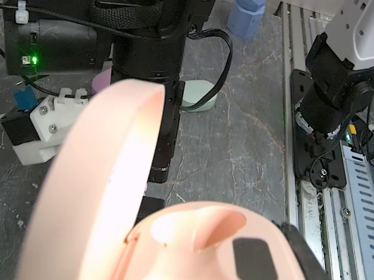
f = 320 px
- distance camera point [267, 235]
I need it in mm.
- 82 millimetres
- Please determine how far apart point [245, 93] and point [191, 235] are. I need it in mm.
- 439 millimetres
- quick check: point [191, 235] or point [314, 215] closer to cam?
- point [191, 235]
- Camera distance of point [245, 93]? I need it in mm.
- 503 millimetres
